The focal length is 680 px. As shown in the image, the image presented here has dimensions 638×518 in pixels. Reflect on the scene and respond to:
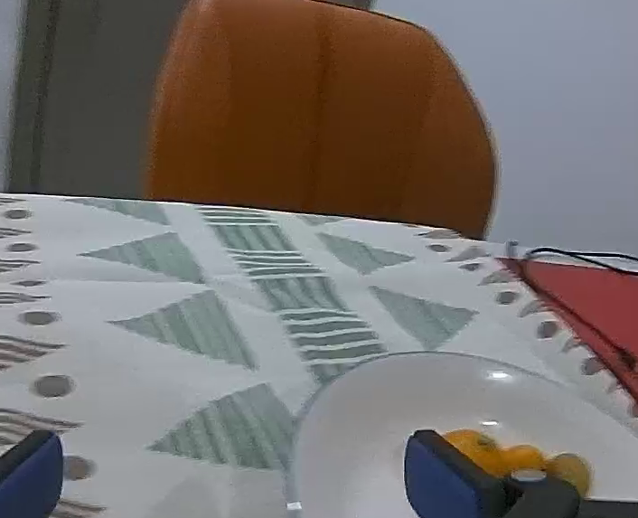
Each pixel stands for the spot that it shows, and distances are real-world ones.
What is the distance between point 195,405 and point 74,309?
9.0 centimetres

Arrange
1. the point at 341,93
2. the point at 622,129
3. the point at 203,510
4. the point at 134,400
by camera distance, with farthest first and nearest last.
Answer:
the point at 622,129, the point at 341,93, the point at 134,400, the point at 203,510

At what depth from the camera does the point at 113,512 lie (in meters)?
0.237

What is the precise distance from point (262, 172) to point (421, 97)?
24.3 centimetres

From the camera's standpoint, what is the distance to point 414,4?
1.562 m

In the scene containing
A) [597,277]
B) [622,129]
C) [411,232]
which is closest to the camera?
[411,232]

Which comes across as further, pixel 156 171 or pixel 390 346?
pixel 156 171

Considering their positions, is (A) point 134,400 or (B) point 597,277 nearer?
(A) point 134,400

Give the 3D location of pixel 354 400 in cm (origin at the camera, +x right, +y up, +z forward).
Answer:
(1.6, -6.2, 29.2)

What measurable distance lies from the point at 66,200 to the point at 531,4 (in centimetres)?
105.7

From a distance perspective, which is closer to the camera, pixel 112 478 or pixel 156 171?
pixel 112 478

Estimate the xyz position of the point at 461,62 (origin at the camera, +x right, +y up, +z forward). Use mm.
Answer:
(317, 426, 1407)

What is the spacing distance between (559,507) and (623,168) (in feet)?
3.450

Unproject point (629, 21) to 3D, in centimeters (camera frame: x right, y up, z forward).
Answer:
(52.6, 39.3, 98.7)

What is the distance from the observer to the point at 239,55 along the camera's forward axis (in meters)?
0.708

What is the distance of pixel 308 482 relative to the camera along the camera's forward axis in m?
0.238

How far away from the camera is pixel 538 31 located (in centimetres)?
119.0

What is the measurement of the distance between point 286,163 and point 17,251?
443 mm

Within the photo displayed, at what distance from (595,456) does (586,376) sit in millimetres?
100

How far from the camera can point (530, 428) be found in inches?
12.85

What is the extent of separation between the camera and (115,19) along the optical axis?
4.942ft

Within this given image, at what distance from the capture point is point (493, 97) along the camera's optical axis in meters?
1.317

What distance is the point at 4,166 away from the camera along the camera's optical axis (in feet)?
5.085
